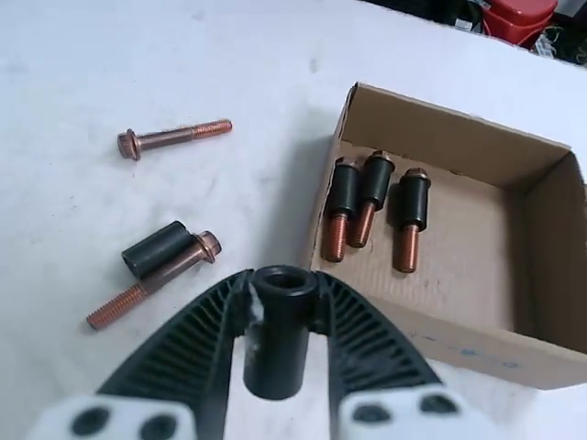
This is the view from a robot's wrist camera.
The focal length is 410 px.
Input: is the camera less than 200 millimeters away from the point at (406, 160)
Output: no
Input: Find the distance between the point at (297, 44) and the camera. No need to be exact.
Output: That's 358 millimeters.
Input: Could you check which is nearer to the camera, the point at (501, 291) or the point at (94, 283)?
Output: The point at (94, 283) is closer to the camera.
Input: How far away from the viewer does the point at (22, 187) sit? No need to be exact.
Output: Around 238 millimeters.
